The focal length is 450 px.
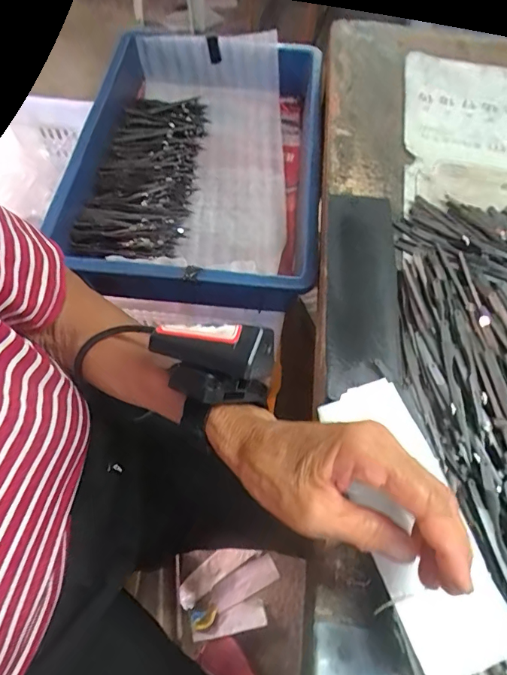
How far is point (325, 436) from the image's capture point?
222 millimetres

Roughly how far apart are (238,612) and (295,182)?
0.729m

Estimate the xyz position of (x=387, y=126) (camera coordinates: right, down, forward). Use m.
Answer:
(0.142, -0.225, 0.479)

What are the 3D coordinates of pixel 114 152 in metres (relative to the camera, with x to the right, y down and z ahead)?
(-0.177, -0.236, 0.575)

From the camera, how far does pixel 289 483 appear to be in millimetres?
216

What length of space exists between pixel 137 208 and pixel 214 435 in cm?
34.5

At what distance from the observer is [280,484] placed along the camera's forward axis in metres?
0.218

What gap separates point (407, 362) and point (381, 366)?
0.023 meters

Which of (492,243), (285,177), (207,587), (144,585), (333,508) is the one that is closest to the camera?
(333,508)

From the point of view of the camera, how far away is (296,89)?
25.29 inches

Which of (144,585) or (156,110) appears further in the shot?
(156,110)

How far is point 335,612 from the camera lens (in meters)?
0.279

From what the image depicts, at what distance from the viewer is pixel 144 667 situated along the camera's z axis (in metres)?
0.364

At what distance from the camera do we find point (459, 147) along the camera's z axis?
0.488 meters

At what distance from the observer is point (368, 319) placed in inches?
14.41

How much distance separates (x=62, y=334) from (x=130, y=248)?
7.58 inches

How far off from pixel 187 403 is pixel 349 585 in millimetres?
159

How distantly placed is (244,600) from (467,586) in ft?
2.422

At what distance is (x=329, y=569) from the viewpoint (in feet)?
0.960

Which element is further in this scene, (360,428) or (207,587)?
(207,587)

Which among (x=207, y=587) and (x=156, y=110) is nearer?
(x=156, y=110)

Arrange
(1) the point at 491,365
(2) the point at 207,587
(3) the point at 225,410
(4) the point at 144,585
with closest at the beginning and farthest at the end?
(3) the point at 225,410, (1) the point at 491,365, (4) the point at 144,585, (2) the point at 207,587

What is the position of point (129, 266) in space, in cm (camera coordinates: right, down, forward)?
(-12.3, -7.1, 44.8)
